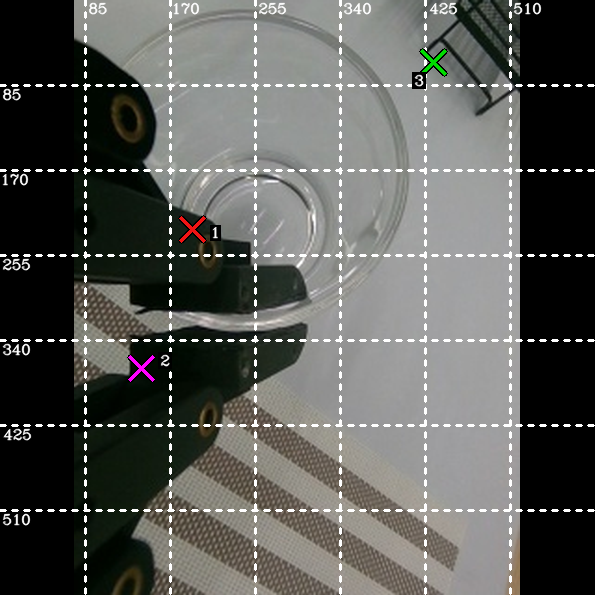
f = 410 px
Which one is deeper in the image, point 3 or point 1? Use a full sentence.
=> Between point 1 and point 3, the more distant from the lens is point 3.
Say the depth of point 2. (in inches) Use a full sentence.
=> Along the camera's viewing axis, point 2 is 3.2in out.
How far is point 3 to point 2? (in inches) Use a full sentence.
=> Between point 3 and point 2, the distance is 12.4in.
